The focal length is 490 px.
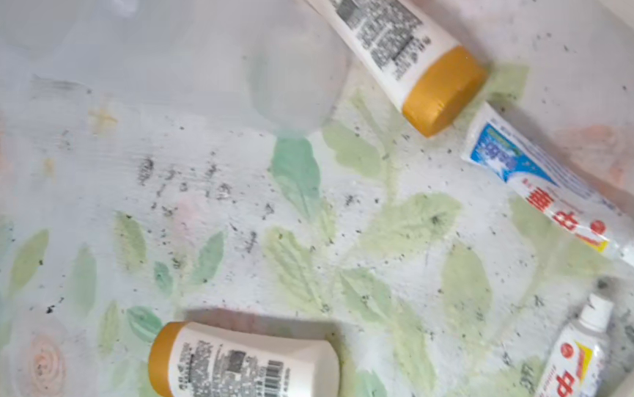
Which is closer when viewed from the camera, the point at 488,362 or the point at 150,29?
the point at 150,29

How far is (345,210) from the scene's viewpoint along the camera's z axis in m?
0.28

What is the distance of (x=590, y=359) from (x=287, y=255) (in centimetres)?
17.2

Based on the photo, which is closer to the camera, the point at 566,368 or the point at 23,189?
the point at 566,368

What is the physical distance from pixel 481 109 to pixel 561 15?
2.25 inches

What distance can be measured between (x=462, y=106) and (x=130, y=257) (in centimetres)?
24.7

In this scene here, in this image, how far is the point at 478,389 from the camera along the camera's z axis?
228mm

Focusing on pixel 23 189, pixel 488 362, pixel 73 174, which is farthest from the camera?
pixel 23 189

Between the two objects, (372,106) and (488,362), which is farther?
(372,106)

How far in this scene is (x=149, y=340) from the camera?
356 millimetres

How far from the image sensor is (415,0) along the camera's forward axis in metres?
0.26

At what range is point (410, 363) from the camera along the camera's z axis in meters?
0.25

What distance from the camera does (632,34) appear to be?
19.6cm

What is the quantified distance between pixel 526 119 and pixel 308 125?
0.396ft

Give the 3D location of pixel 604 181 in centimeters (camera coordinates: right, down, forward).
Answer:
(13.0, -0.7, 20.0)

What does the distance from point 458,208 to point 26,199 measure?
346 millimetres

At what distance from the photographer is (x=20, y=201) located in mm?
444

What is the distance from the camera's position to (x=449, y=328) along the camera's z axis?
0.782 ft

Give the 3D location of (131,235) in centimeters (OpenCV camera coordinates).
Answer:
(-11.7, 2.3, 37.2)

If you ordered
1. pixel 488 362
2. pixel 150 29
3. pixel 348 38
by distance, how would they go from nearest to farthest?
pixel 150 29
pixel 488 362
pixel 348 38

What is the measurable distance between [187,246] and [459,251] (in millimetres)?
182

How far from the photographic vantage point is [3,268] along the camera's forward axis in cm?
45.0

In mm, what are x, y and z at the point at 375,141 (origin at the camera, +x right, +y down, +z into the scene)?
(34, -29, 269)
